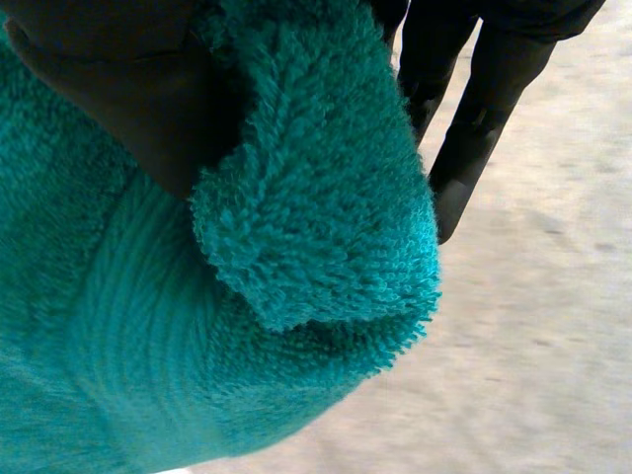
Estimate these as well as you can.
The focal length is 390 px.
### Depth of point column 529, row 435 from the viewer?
18 inches

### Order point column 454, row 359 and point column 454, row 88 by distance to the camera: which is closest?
point column 454, row 359

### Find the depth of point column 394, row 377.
19 inches

